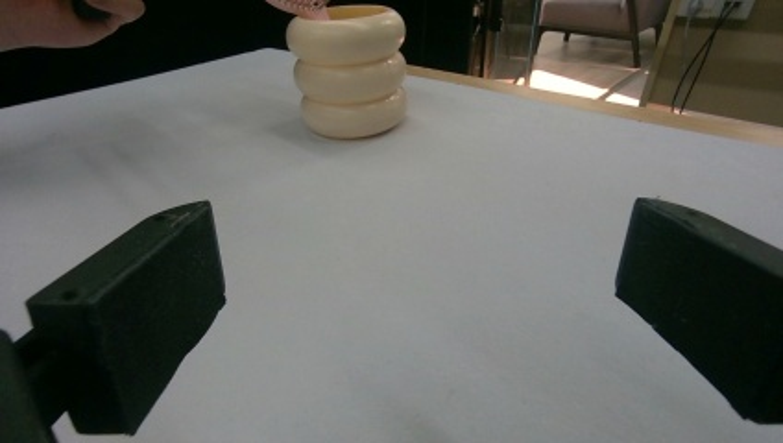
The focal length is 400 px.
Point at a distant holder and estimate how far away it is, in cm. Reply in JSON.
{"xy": [353, 69], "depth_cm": 33.1}
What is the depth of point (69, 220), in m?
0.28
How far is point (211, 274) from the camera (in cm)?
8.4
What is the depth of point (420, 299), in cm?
20.3
